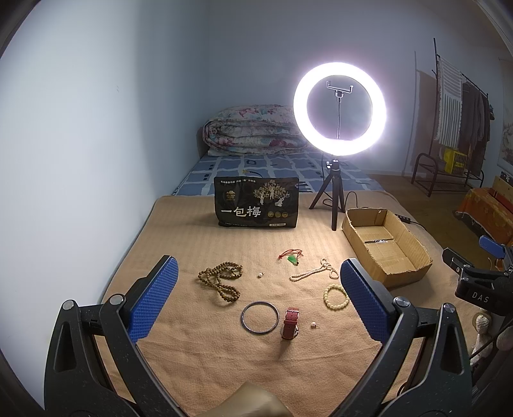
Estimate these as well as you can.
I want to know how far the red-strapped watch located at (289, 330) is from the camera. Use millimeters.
258mm
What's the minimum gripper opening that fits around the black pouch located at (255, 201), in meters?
0.141m
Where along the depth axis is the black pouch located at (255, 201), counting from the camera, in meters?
0.548m
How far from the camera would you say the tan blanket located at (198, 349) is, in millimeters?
255mm
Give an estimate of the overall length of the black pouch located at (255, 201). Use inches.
9.2in
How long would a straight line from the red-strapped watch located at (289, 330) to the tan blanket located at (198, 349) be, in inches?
6.2in
